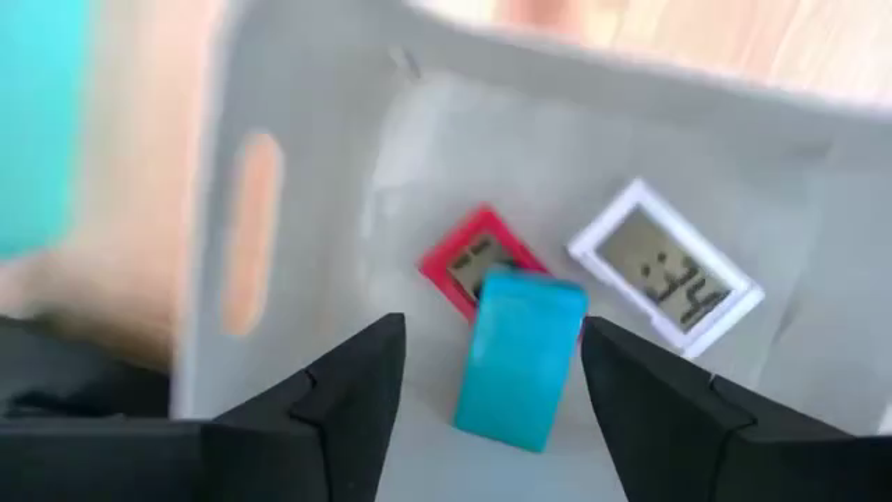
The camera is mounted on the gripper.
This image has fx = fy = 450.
Prompt: With fingertips that can travel 6 cm in a straight line, would the gripper manage to reach the grey tray located at (x=301, y=166)? Reply YES or NO.
Response: NO

Prompt: Please indicate whether the teal block located at (x=519, y=359) is to the left or right of the robot's gripper in the image.
Response: right

Prompt: In this photo, would you say the teal block located at (x=519, y=359) is down or up from the grey tray located at (x=301, y=166)?
Response: down

